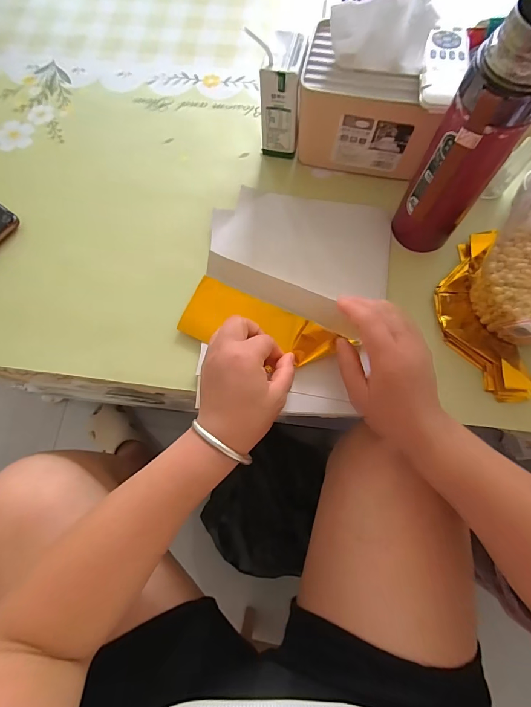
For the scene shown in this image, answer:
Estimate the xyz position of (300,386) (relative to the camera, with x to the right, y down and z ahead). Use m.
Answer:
(0.036, 0.034, 0.366)

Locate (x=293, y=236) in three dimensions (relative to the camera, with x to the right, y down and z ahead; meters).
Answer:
(0.033, -0.141, 0.423)

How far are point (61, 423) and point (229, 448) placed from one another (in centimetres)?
72.9

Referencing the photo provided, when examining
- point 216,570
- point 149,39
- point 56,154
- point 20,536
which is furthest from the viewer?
point 216,570

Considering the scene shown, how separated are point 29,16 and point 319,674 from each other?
0.99 meters

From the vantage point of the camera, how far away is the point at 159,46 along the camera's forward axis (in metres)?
0.54

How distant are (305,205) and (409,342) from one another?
241mm

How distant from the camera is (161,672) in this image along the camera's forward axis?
1.175ft

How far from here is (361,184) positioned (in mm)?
444

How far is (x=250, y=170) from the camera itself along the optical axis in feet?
1.52

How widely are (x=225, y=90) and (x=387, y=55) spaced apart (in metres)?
0.24

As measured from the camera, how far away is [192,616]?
0.41m

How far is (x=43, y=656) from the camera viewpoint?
24.2 centimetres

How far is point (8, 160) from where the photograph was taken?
47.4 centimetres

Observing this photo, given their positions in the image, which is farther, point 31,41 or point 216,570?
point 216,570

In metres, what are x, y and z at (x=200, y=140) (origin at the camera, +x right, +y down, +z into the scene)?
(-0.089, -0.291, 0.480)

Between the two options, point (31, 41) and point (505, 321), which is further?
point (31, 41)

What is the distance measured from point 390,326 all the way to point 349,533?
22.0 cm

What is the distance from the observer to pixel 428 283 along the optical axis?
15.91 inches

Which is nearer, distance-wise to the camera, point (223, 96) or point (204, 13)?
point (223, 96)

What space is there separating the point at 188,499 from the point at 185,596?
0.21 m

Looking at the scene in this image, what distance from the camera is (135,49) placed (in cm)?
53.7

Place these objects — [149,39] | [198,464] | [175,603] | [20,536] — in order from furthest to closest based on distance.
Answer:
[149,39], [175,603], [20,536], [198,464]
